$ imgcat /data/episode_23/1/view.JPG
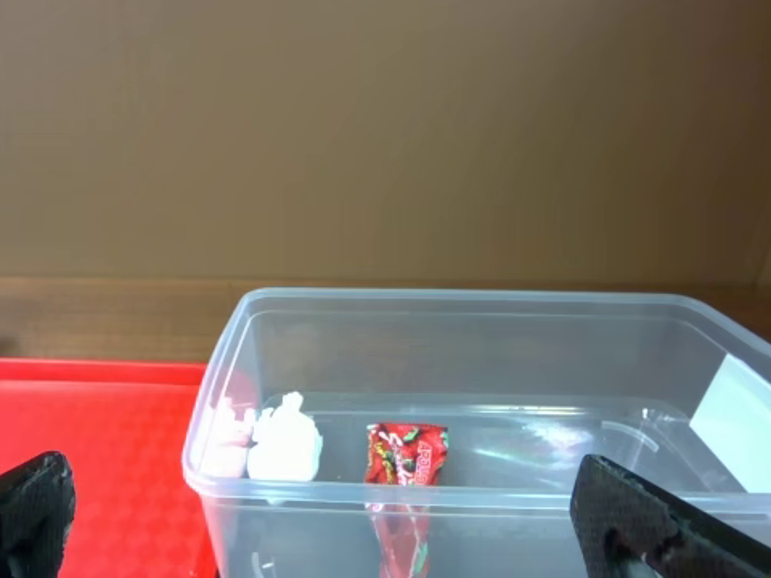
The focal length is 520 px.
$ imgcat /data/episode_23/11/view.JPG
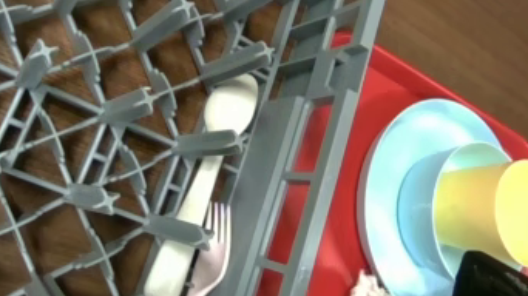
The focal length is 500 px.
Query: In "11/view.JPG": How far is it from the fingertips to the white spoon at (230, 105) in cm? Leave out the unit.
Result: 24.2
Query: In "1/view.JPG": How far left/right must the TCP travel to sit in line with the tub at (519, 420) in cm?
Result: right: 14.7
